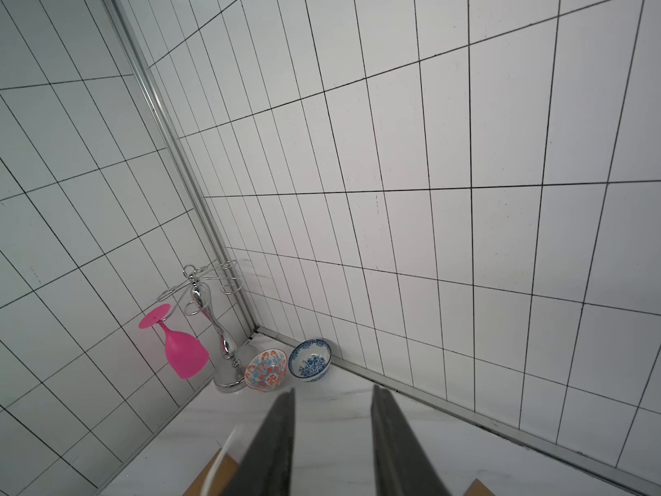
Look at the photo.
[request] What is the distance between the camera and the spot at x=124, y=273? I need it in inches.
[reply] 27.6 inches.
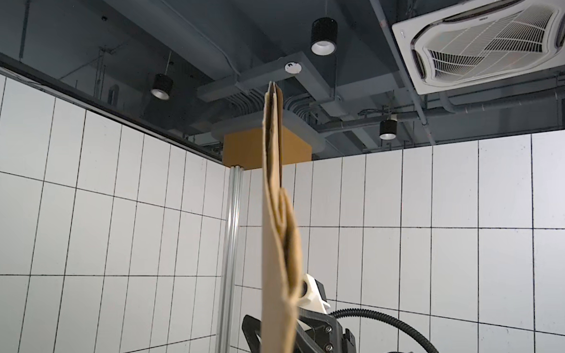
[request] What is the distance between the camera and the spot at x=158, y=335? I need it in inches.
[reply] 28.2 inches.
